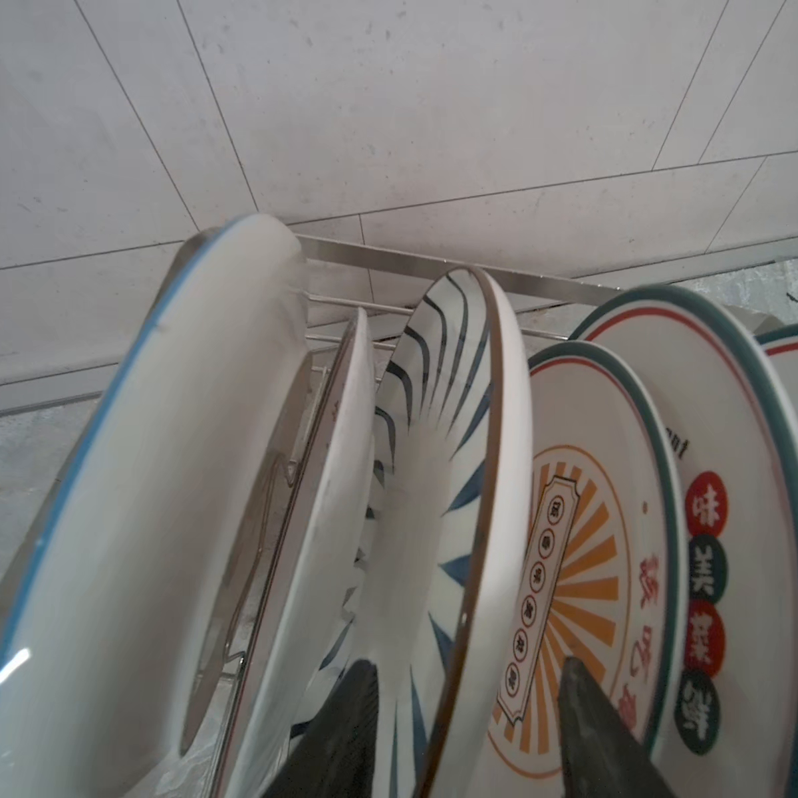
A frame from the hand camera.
For the sunburst plate at x=586, y=553 to get to the red-character plates at x=733, y=496, it must be dragged across the image to the right.
Moving the blue-striped plate at x=449, y=413 over to the sunburst plate at x=586, y=553 requires a horizontal shift in the frame to the right.
Along the image's vertical axis, the sunburst plate at x=586, y=553 is displaced from the blue-striped plate at x=449, y=413 in this direction: down.
